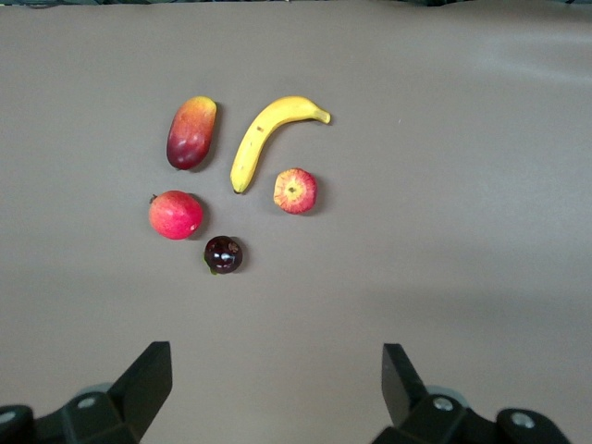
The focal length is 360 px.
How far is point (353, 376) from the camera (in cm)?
58.9
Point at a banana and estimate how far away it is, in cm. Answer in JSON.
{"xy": [292, 108], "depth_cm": 55.2}
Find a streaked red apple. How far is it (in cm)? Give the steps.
Position in the image: (294, 193)
Edge pixels: (295, 168), (295, 214)
Size in the image = 214 - 168 = 46 px
True size ≈ 6.6 cm
Distance from the camera = focal length · true size / size in the image = 360 · 6.6 / 46 = 51.7 cm
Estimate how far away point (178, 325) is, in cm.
61.8
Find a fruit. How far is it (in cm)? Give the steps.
Position in the image: (191, 127)
Edge pixels: (183, 169), (198, 96)
Size in the image = √((198 - 183)² + (169 - 96)²) = 75 px
True size ≈ 11.7 cm
Distance from the camera = focal length · true size / size in the image = 360 · 11.7 / 75 = 56.2 cm
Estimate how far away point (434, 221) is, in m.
0.567
